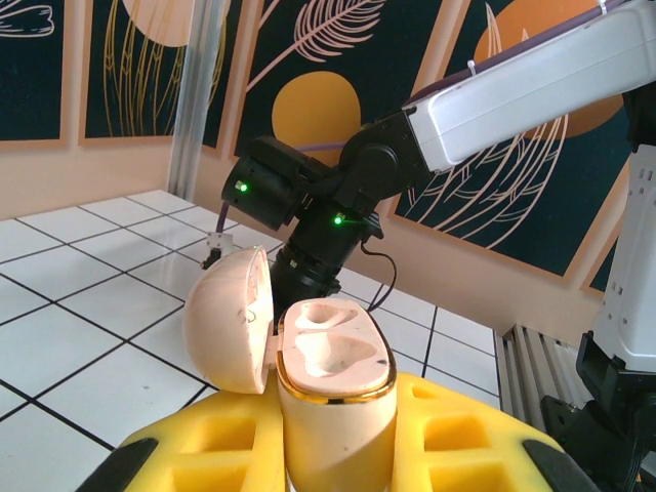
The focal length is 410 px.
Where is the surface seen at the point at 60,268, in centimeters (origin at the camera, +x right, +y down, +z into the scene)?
(-32.8, 2.4, 49.7)

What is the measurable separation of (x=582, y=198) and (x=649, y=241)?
363 mm

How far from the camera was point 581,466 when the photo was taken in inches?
16.14

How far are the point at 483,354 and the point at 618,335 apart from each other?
0.816 feet

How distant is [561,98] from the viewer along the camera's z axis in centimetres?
29.3

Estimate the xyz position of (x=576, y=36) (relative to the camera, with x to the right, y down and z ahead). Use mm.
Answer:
(173, -147, 277)

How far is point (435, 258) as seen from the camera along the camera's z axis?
75.3 centimetres

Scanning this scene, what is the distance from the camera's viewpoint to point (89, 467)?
0.953 feet

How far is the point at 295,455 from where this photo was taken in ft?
0.231

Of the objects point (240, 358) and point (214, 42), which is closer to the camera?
point (240, 358)

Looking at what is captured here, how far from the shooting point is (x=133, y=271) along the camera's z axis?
0.537m

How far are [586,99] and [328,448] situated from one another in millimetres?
325

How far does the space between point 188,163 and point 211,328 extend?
0.854m

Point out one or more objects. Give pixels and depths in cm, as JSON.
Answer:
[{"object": "charging case", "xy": [333, 410], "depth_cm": 6.5}]

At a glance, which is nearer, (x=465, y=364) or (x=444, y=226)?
(x=465, y=364)

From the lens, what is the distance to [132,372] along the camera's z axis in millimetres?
381

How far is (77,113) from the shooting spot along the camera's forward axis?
0.603m

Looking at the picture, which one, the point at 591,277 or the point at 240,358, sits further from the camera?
the point at 591,277
